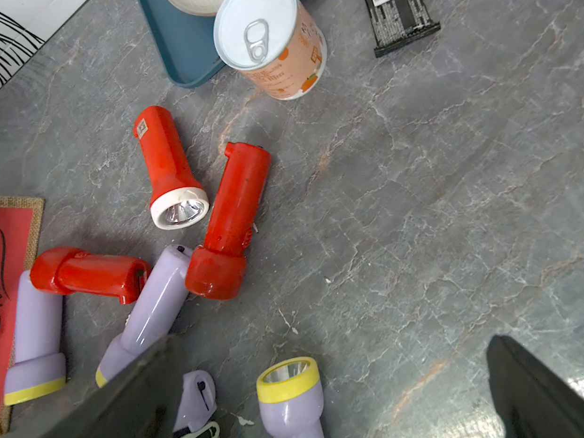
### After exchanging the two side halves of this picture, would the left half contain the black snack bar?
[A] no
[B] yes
[B] yes

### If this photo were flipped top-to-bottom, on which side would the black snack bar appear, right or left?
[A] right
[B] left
[A] right

